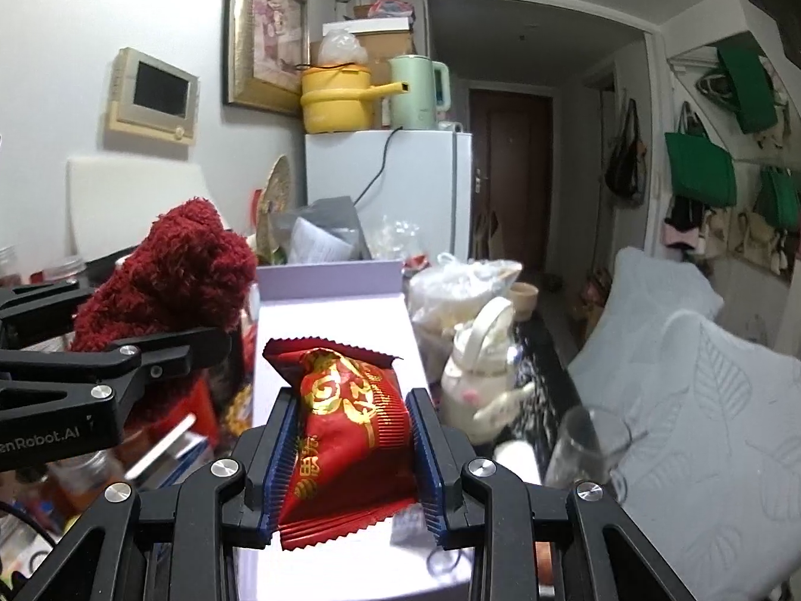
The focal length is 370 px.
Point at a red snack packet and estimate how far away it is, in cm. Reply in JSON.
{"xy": [352, 475], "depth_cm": 8.7}
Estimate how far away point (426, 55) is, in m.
1.388
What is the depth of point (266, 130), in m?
0.969
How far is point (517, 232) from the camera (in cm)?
354.8
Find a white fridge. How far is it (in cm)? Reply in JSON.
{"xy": [425, 184], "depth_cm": 102.2}
